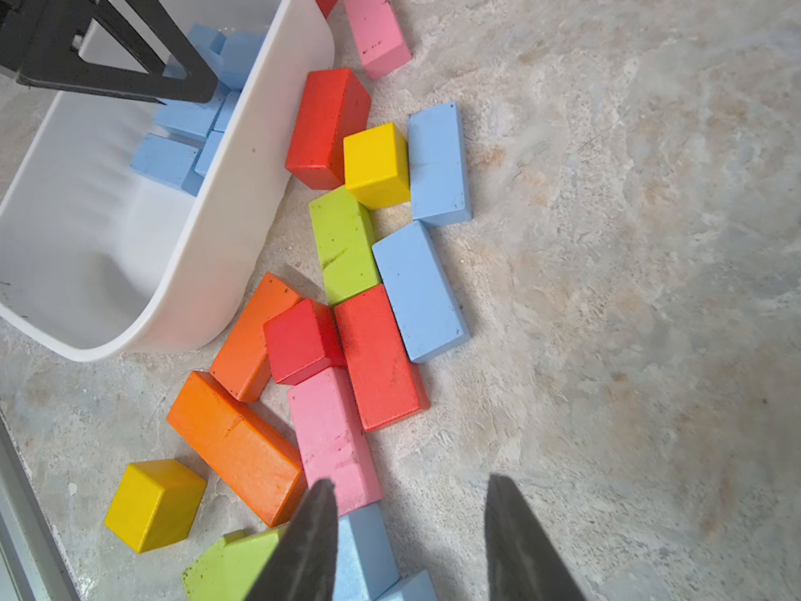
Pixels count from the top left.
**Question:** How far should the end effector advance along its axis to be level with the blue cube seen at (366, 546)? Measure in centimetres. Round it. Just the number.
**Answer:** 5

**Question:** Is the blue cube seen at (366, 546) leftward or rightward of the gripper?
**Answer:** left

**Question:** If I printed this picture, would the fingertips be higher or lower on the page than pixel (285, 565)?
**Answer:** higher

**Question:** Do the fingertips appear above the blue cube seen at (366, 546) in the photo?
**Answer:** yes

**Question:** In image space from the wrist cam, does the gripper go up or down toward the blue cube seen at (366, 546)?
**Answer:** down

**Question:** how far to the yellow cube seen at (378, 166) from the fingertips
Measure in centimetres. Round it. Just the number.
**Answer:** 17

